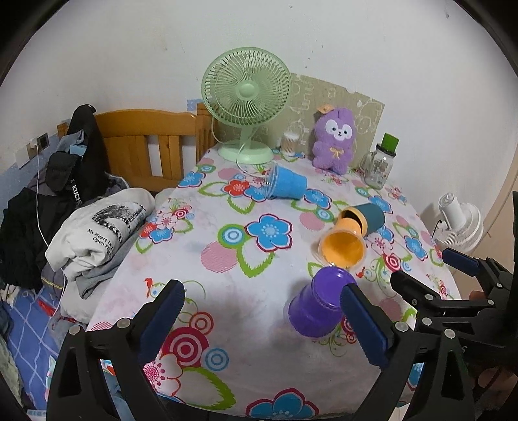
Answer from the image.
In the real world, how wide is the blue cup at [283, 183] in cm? 6.0
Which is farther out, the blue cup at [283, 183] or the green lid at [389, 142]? green lid
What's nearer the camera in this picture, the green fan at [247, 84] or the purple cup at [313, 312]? purple cup
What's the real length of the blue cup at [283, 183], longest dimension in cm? 8.8
